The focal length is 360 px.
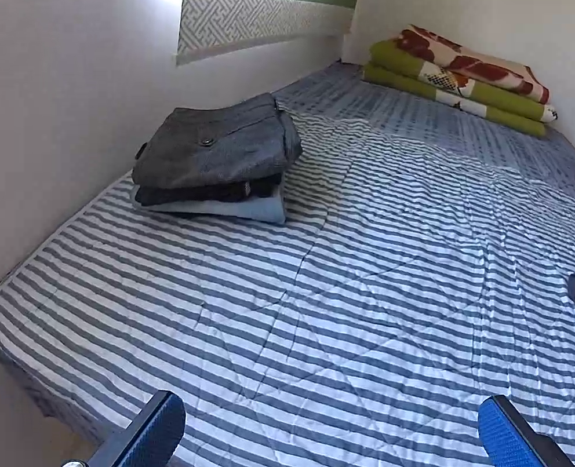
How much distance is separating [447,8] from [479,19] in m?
0.189

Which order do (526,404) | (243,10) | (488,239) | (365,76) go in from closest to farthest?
(526,404) → (488,239) → (243,10) → (365,76)

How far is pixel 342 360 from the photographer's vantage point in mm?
379

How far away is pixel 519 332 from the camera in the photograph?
41.2 cm

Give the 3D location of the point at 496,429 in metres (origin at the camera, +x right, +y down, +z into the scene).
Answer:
(0.066, 0.061, 0.087)

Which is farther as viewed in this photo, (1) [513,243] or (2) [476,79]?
(2) [476,79]

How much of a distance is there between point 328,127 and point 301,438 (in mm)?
814

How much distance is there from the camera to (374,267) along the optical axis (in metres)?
0.506

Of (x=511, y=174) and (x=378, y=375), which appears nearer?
(x=378, y=375)

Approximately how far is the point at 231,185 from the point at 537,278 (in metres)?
0.531

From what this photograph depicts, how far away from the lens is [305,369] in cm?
36.8

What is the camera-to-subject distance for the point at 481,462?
270 millimetres

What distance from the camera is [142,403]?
1.051 feet

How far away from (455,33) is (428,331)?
189.5 centimetres

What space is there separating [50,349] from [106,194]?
353 mm

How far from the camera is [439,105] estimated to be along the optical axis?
4.667 feet

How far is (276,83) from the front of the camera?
124.6 cm

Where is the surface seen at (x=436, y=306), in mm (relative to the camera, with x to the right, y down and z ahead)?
(202, 96, 449)

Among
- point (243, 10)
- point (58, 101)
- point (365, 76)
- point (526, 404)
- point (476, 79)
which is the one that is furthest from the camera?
point (365, 76)

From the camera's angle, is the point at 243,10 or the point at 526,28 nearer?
the point at 243,10

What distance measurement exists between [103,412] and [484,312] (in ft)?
1.641

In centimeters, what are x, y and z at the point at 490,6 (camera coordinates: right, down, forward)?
(103.5, -131.7, 144.1)

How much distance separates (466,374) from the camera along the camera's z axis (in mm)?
357
